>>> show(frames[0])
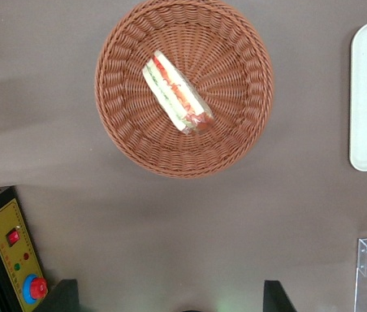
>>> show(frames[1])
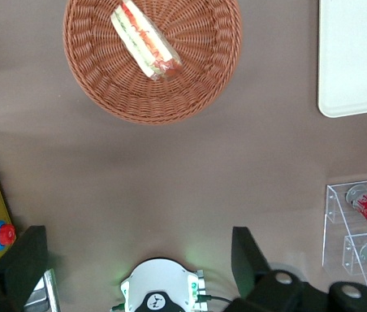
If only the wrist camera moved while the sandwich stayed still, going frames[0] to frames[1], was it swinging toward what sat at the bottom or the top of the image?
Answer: the bottom
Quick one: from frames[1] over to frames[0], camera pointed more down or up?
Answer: up
